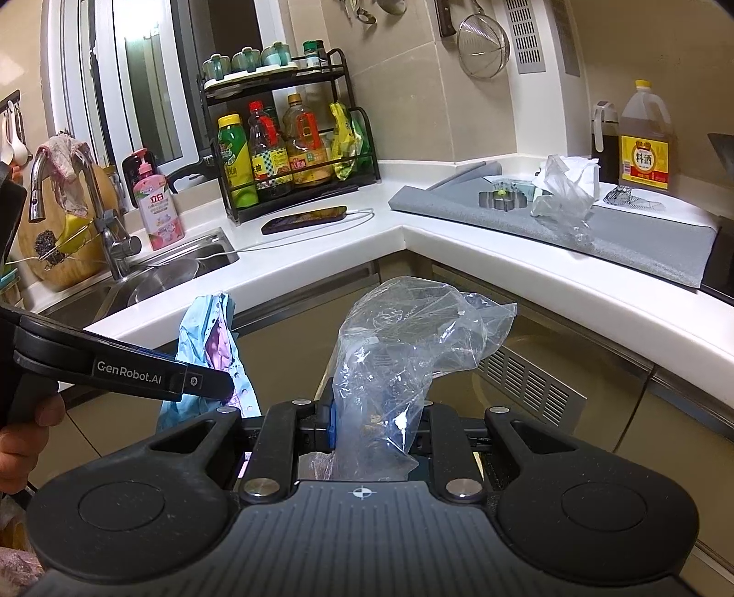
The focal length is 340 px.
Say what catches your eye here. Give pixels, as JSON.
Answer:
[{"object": "clear plastic bag", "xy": [403, 349]}]

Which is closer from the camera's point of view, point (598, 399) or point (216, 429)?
point (216, 429)

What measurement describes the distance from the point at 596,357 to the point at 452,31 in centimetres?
65.0

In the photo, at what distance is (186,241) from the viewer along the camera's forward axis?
783 mm

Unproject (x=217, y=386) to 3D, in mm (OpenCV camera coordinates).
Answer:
(-94, 50, 201)

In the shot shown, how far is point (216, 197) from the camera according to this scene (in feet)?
2.91

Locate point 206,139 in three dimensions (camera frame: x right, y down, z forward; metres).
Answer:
(-0.485, -0.512, 0.883)

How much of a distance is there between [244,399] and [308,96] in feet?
3.26

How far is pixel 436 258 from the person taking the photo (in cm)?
45.9

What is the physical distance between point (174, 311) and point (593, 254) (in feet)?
1.63

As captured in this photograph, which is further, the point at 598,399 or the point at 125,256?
the point at 125,256

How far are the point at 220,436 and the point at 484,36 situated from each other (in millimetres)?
787

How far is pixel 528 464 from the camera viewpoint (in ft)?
0.20

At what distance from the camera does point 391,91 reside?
715mm

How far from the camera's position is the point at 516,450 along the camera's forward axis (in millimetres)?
67

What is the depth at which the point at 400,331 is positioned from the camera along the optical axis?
117 mm

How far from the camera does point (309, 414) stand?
0.322 feet

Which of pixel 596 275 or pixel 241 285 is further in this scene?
pixel 241 285
